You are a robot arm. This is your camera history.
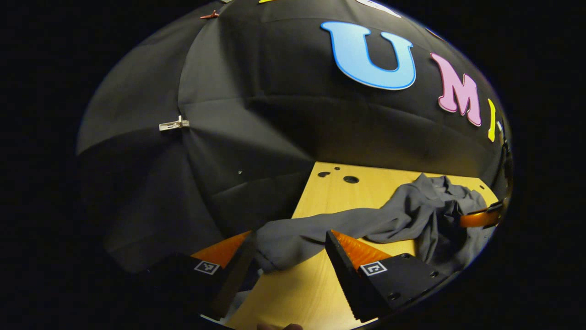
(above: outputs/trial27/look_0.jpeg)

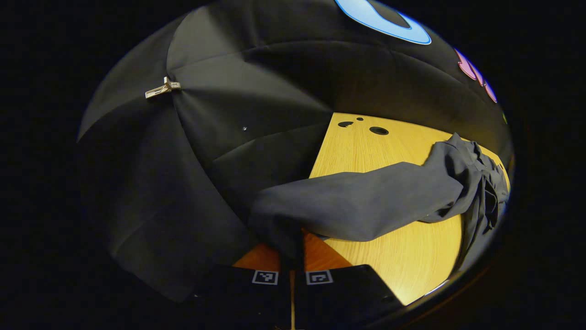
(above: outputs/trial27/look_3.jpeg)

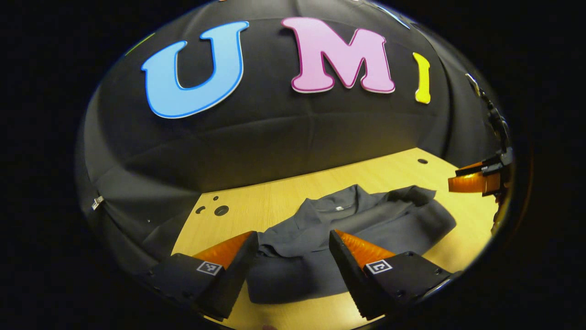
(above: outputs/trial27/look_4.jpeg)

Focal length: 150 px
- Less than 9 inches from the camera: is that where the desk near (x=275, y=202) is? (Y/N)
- N.
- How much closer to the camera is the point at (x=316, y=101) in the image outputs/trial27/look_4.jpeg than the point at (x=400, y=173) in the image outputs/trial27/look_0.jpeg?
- 4.8 inches.
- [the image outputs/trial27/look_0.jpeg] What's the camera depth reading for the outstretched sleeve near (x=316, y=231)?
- 9.2 inches.
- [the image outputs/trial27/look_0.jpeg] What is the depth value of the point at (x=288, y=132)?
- 20.2 inches.
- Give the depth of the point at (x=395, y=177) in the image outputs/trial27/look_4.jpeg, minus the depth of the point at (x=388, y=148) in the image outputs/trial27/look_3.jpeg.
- 6.4 inches.
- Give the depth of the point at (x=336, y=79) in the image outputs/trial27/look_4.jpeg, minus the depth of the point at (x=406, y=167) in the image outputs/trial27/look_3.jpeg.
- 4.8 inches.
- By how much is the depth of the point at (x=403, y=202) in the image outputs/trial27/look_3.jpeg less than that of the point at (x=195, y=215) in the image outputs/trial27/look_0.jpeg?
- 10.5 inches.
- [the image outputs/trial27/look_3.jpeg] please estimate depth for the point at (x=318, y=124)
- 18.4 inches.
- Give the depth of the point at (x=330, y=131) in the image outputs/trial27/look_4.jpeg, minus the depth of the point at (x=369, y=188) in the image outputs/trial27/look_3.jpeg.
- 10.0 inches.
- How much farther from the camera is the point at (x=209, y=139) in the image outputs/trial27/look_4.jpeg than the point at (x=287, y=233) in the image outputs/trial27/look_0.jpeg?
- 5.2 inches.
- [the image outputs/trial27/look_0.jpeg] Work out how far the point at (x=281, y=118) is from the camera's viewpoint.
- 18.6 inches.
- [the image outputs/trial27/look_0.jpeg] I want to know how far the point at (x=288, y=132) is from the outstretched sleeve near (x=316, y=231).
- 15.5 inches.
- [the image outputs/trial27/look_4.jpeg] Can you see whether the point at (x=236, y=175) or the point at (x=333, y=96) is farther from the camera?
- The point at (x=236, y=175).
